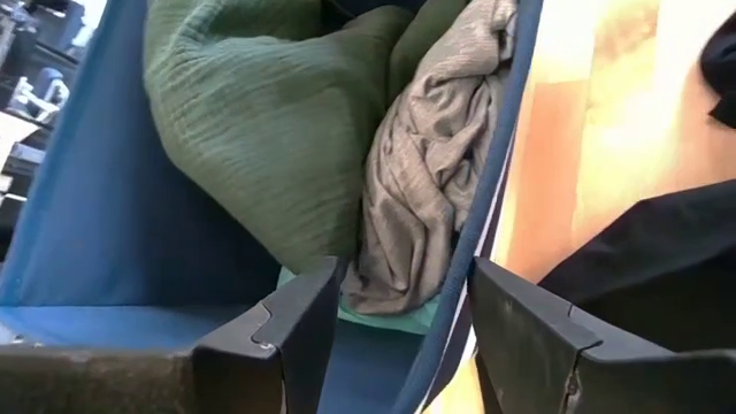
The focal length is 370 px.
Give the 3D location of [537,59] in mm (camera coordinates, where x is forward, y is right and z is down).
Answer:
(379, 170, -156)

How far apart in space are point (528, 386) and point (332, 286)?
0.151 ft

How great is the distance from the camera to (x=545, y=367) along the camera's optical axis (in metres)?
0.070

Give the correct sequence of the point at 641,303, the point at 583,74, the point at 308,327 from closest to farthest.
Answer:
the point at 308,327 < the point at 641,303 < the point at 583,74

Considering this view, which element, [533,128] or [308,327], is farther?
[533,128]

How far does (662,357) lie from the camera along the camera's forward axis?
0.045 metres

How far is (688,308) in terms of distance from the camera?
0.251 metres

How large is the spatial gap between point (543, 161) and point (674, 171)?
98mm

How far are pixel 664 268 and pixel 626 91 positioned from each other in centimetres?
15.8

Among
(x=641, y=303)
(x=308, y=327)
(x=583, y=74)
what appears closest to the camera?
(x=308, y=327)

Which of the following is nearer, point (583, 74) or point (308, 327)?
point (308, 327)

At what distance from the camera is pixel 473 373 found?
332mm

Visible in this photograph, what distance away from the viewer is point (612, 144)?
1.041 ft

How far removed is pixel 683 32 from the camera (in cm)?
31.0

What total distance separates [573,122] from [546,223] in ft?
0.323

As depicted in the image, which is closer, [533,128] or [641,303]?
[641,303]

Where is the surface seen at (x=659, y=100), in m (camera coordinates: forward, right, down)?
(0.306, 0.239, -0.092)

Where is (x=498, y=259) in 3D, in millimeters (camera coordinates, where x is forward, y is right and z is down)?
(346, 118, 45)

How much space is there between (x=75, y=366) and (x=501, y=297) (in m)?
0.077

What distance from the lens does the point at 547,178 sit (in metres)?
0.341

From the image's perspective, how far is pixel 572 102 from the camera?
34.7 centimetres

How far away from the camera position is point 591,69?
0.345m

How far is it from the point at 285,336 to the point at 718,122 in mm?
362
